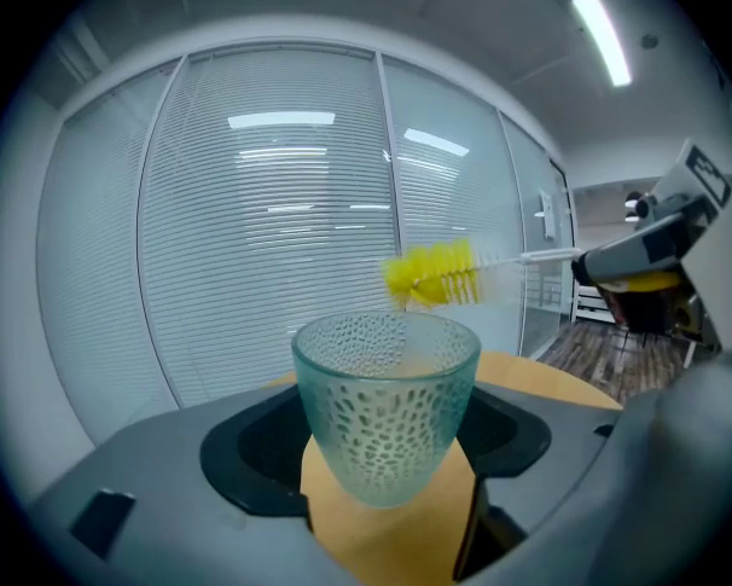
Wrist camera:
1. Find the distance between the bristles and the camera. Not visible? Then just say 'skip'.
149 millimeters.
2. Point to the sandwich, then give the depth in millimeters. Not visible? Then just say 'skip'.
skip
